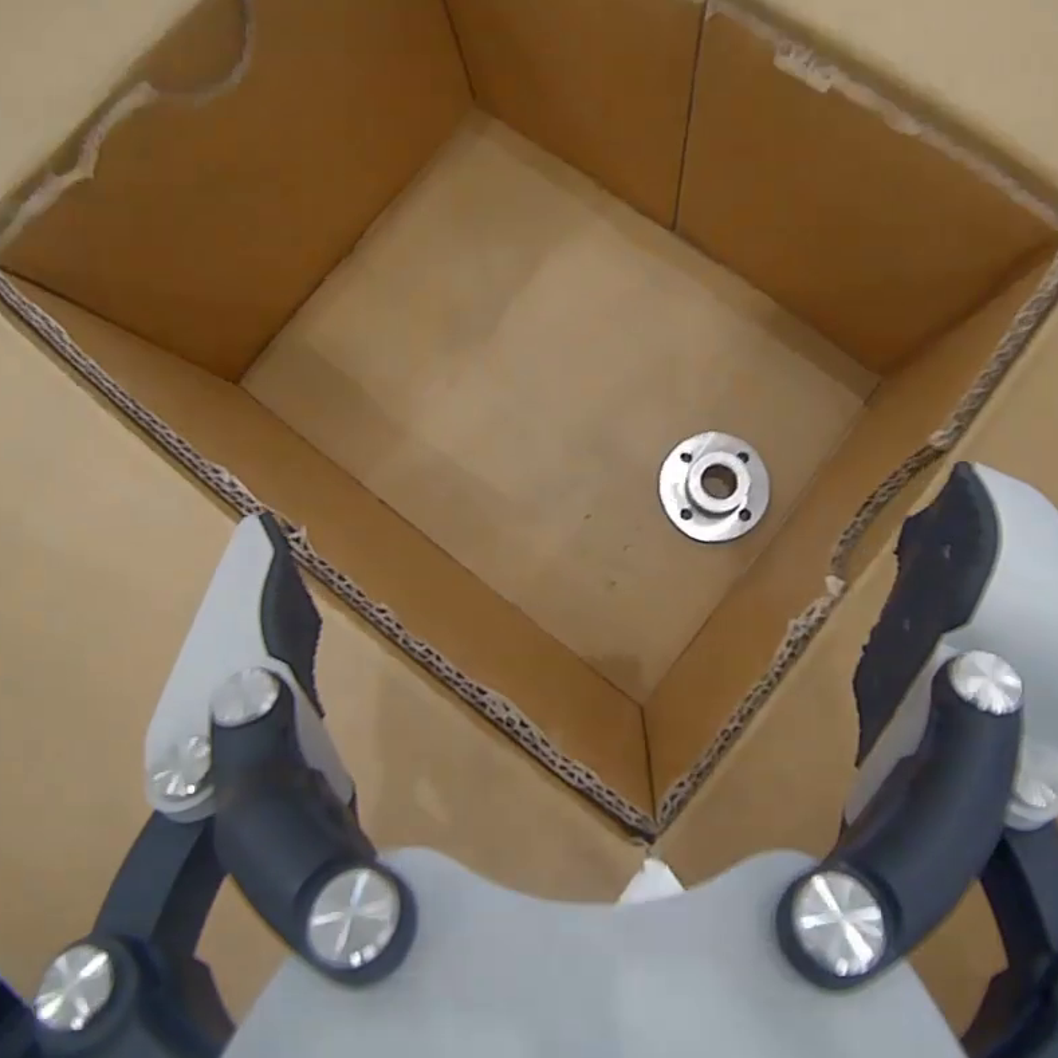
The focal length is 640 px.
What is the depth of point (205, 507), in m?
0.189
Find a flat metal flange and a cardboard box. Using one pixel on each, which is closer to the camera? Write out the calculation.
Flat metal flange: pixel (712, 486), depth ≈ 34.0 cm
Cardboard box: pixel (833, 196), depth ≈ 25.3 cm
Compare the depths: 25.3 < 34.0
Closer: cardboard box
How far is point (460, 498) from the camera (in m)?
0.346
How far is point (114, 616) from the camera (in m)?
0.176
